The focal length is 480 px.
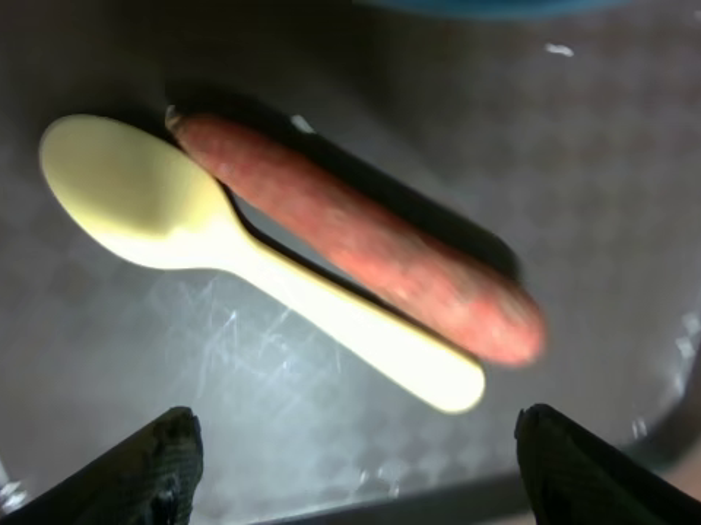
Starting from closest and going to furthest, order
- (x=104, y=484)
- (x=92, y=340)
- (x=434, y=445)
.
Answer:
(x=104, y=484)
(x=92, y=340)
(x=434, y=445)

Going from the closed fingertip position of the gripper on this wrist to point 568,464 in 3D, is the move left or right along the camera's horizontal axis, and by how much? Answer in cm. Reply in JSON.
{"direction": "right", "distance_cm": 3.4}

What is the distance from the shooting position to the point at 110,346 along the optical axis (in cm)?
14.6

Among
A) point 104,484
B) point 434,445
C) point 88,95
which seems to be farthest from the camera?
point 434,445

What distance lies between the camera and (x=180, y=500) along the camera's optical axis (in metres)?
0.085

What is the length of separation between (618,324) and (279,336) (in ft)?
0.438

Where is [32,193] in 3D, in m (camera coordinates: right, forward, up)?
(-0.084, 0.126, 0.018)

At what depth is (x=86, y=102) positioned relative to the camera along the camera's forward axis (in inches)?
4.75

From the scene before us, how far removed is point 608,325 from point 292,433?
0.129 metres

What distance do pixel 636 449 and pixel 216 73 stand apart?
0.767 ft

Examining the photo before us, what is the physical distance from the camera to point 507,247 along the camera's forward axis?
16.2cm

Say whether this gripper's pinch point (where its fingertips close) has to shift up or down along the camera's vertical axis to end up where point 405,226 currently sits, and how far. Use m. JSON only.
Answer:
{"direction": "up", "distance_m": 0.044}

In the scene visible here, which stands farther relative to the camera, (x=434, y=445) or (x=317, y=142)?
(x=434, y=445)

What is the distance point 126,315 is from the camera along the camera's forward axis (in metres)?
0.143

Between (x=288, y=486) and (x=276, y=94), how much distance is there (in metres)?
0.143

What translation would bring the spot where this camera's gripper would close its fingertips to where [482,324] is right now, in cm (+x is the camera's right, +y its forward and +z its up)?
(3.9, 4.5, 1.6)

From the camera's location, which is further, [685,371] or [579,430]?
[685,371]

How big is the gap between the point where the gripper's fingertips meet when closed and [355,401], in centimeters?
8.0

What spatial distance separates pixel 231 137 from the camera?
0.120m

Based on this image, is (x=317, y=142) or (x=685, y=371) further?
(x=685, y=371)

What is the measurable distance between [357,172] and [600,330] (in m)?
0.119

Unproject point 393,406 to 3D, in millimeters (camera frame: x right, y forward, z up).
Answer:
(16, 178, -54)

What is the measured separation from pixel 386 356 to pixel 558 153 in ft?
0.288

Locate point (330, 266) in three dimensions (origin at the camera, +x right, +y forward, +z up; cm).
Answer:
(-0.6, 14.8, -0.1)

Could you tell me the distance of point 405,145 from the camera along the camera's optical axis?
142 mm

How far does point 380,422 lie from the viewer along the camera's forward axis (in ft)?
0.589

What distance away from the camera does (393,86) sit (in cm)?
13.5
